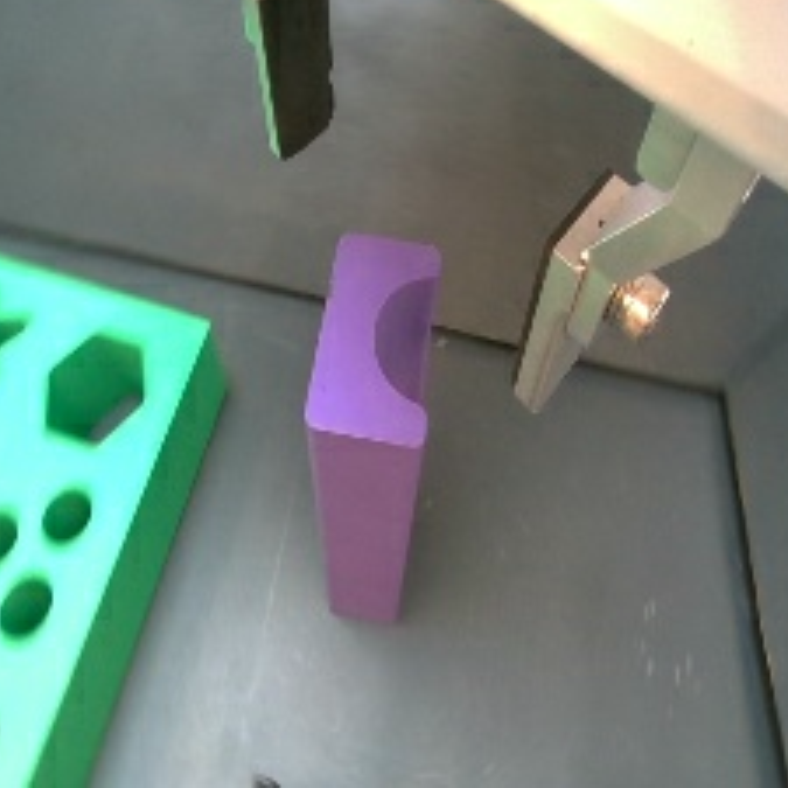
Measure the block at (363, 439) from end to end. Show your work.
Real size ≈ 15.0 cm
Edges: (349, 615), (381, 238)
Apparent size = √((381 - 349)² + (615 - 238)²) = 378 px
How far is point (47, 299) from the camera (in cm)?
29.9
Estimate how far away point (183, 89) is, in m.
0.348
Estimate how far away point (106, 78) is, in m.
0.353
